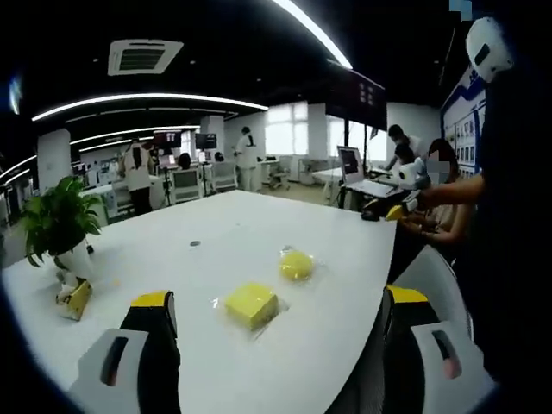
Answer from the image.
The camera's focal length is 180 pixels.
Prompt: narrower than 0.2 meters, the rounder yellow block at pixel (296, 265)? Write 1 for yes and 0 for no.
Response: 1

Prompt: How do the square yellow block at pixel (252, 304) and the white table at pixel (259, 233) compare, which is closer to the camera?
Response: The square yellow block.

